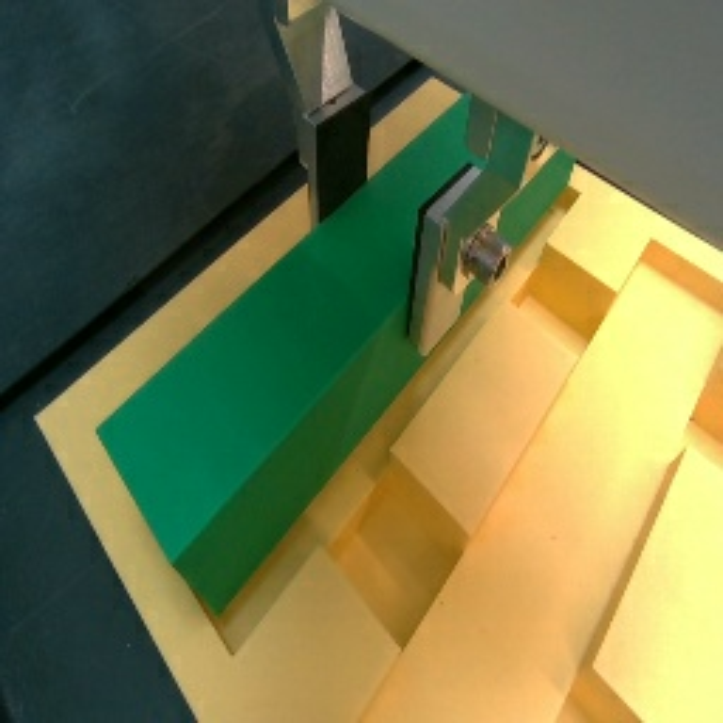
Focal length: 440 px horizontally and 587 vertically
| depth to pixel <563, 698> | 124 millimeters |
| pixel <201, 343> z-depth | 122 millimeters |
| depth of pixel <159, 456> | 107 millimeters |
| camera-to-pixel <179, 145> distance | 258 millimeters |
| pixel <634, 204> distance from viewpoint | 201 millimeters |
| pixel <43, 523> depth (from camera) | 195 millimeters |
